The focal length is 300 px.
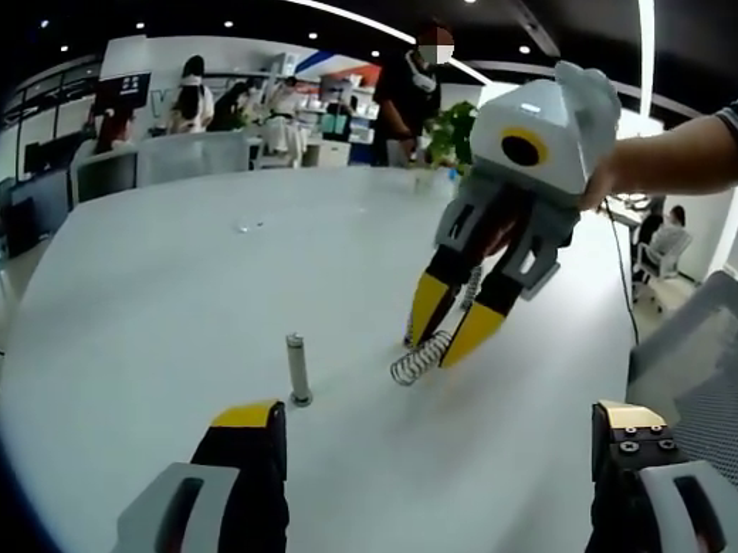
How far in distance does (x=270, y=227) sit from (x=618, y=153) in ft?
1.708

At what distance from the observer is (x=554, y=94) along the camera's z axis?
115 millimetres

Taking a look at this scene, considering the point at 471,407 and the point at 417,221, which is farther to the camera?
the point at 417,221

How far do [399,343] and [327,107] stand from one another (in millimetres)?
4061

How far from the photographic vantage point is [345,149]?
3.263m

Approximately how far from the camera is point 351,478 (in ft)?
0.498

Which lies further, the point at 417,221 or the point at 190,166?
the point at 190,166

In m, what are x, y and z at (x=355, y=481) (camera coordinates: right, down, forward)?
(-0.014, 0.122, 0.150)

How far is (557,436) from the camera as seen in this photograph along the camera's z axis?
17.6 cm

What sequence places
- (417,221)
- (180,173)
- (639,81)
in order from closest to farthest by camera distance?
1. (417,221)
2. (180,173)
3. (639,81)

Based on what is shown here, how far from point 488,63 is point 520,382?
468.9 cm

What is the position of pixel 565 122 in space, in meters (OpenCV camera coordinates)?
(0.091, -0.076, 0.107)

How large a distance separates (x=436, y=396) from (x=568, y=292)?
0.339 m

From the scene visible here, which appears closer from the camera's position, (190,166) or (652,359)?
(652,359)

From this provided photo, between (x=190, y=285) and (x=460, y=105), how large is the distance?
901 millimetres

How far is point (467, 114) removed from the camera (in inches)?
31.31

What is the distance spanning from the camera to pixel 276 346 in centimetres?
25.2

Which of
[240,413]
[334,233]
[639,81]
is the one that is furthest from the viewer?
[639,81]

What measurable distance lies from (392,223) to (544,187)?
468 millimetres

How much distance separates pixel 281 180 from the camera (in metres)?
0.929

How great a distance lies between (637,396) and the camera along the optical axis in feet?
0.709

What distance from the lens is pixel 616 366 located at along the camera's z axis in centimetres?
24.6

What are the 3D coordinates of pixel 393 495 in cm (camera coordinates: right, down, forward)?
(0.8, 12.9, 14.2)
